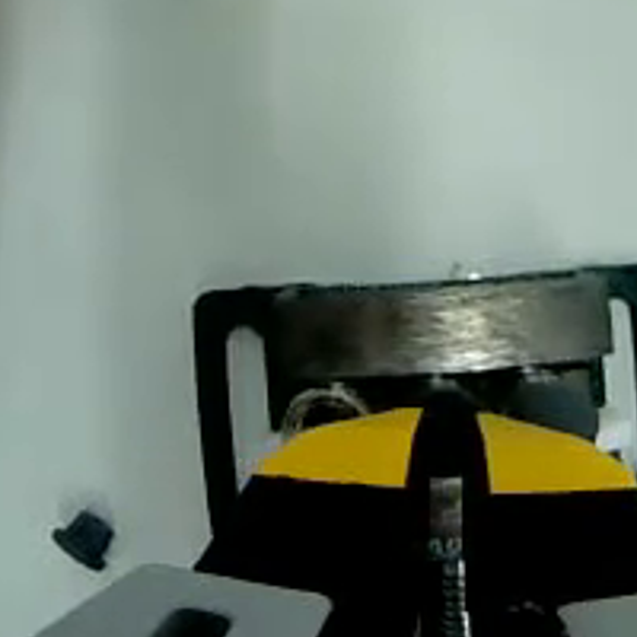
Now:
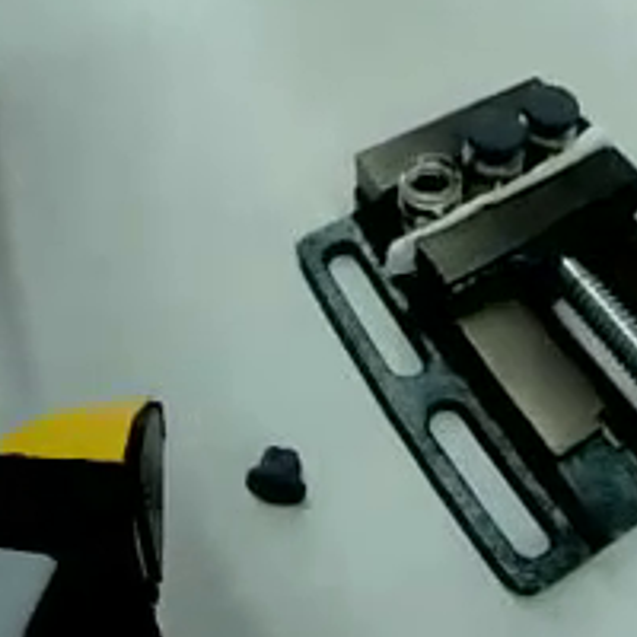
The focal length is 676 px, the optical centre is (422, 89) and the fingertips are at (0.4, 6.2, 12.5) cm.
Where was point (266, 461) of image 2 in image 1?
[77, 525]
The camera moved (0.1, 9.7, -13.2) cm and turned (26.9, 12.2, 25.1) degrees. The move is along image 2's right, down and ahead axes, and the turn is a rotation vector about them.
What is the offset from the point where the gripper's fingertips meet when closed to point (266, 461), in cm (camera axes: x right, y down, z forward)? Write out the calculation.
Match in image 1: (77, 525)
Lens distortion: too large to triangulate
Estimated depth ≈ 17.8 cm
Right of the camera ≈ -4.7 cm
Down from the camera ≈ 11.2 cm
Offset = (right, down, depth) - fingertips = (-4.7, 11.2, 17.8) - (0.4, 6.2, 12.5) = (-5.1, 5.0, 5.3) cm
Is that point where the fingertips would close? no
